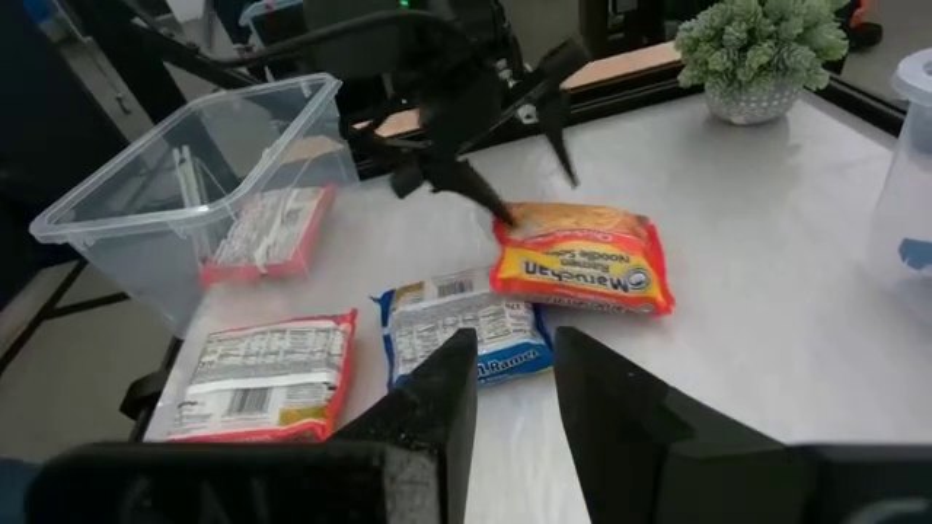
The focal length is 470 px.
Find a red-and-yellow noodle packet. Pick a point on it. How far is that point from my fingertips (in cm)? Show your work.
Where the fingertips would meet: pixel (513, 345), depth ~ 10.9 cm
Red-and-yellow noodle packet: pixel (580, 261), depth ~ 34.7 cm
Forward = object depth - fingertip depth = 34.7 - 10.9 = 23.8 cm
Right of the fingertips ~ 7.2 cm
Down from the fingertips ~ -2.1 cm
Total distance = sqrt(forward**2 + right**2 + down**2) = sqrt(23.8**2 + 7.2**2 + (-2.1)**2) = 25.0 cm
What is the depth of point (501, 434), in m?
0.317
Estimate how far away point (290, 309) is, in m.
0.455
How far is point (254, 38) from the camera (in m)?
2.308
